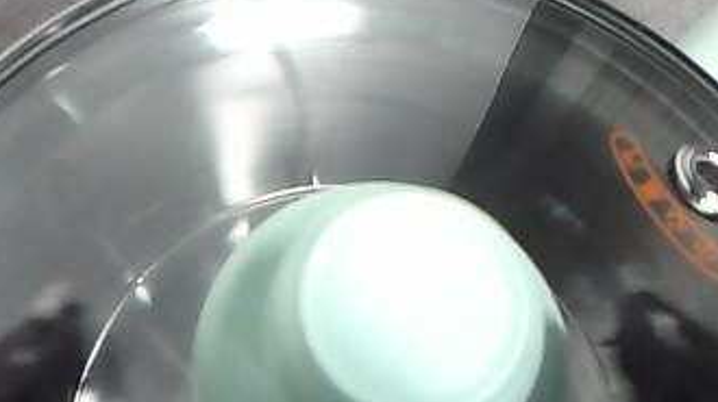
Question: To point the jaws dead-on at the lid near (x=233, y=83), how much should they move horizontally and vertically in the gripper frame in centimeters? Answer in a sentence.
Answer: Relative to where the gripper currently aims, the lid near (x=233, y=83) lies 2.2 cm to the left and 1.0 cm up.

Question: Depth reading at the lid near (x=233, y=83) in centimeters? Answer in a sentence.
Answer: Looking through the camera, the lid near (x=233, y=83) is about 17.6 cm away.

